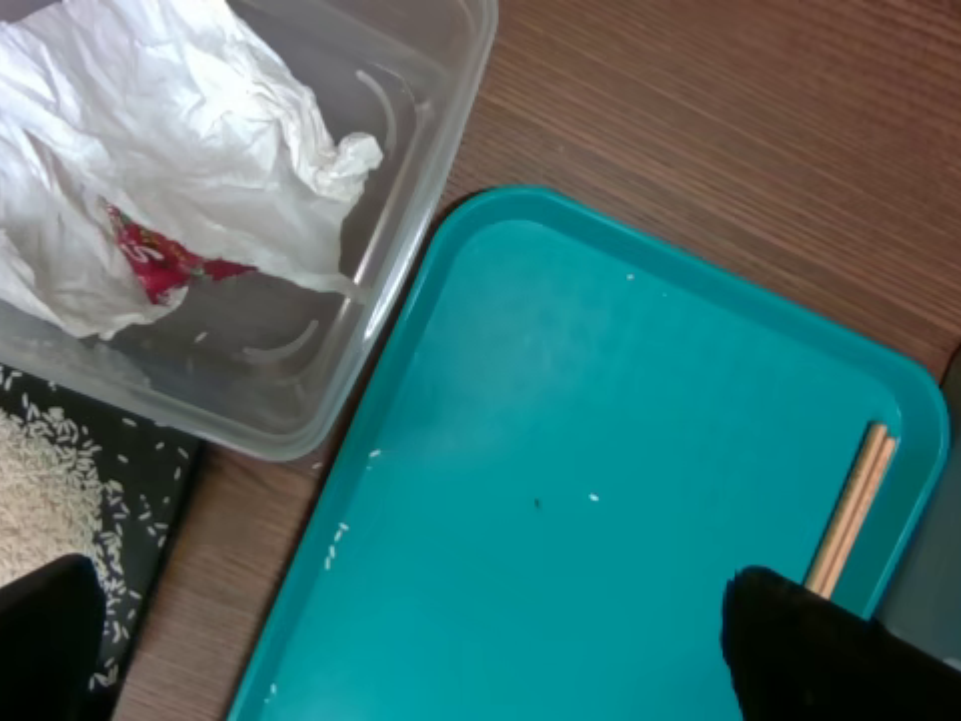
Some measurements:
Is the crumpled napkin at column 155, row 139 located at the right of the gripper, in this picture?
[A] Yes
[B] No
B
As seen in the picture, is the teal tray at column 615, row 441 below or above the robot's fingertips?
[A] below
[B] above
B
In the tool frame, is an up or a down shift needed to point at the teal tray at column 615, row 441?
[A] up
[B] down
B
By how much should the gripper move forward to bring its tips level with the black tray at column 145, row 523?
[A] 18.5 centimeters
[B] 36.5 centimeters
A
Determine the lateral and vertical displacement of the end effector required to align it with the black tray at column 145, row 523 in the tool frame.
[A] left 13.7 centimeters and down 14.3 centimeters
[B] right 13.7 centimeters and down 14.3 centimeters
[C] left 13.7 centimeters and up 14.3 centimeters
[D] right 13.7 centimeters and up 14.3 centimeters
A
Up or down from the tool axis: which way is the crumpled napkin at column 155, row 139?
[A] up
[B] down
A
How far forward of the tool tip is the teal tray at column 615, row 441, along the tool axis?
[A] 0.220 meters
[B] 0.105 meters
A
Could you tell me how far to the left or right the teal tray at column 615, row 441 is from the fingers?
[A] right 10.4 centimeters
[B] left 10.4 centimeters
A
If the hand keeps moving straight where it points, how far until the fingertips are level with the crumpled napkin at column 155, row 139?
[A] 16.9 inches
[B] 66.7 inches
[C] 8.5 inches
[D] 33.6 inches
C
